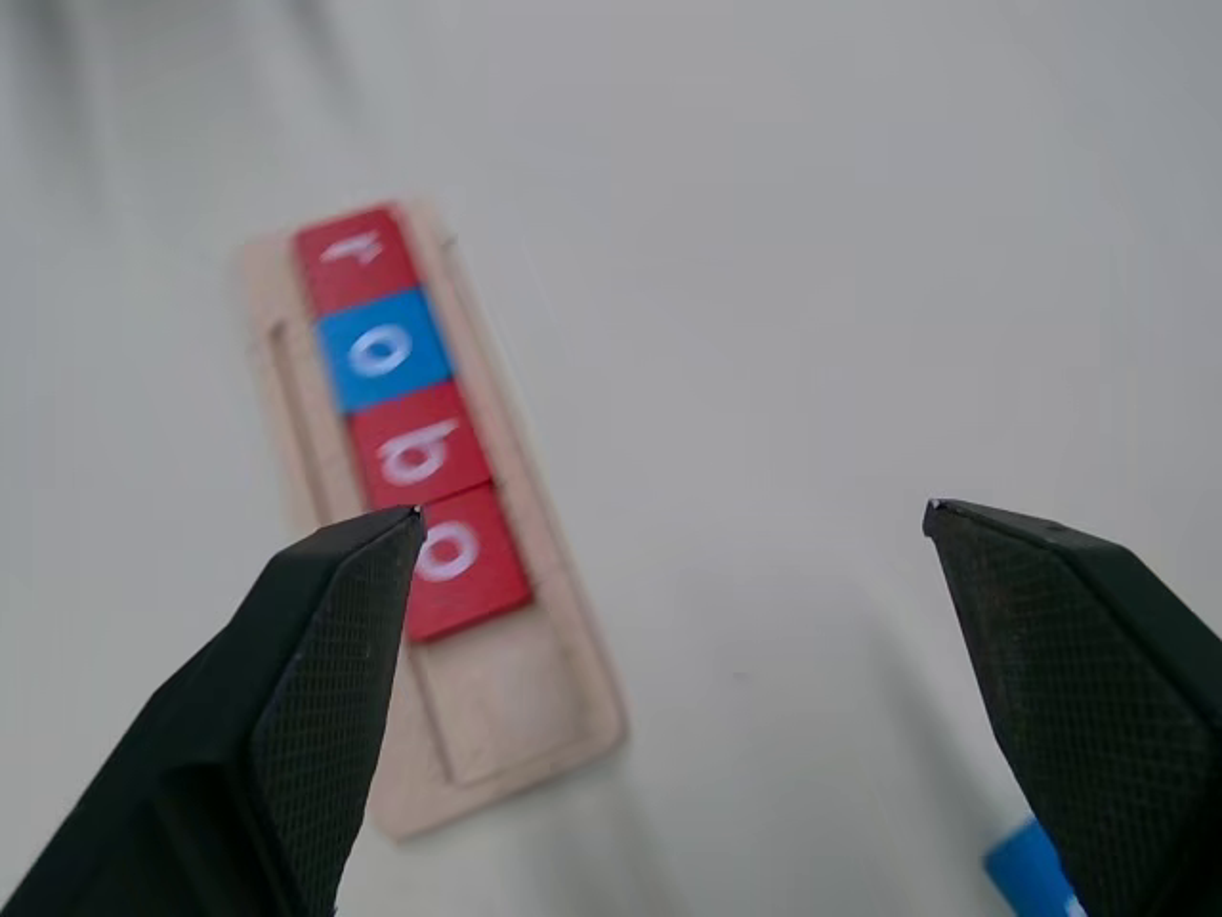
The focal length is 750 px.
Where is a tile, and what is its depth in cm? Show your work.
Pixel: (384, 352)
Opposite edges: (328, 367), (438, 334)
Span in pixels = √((438 - 328)² + (367 - 334)²) = 115 px
True span ≈ 3.3 cm
Depth = focal length × true span / span in pixels = 750 × 3.3 / 115 = 21.5 cm
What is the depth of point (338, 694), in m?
0.07
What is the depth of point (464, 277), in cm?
23.9
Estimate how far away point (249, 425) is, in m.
0.21
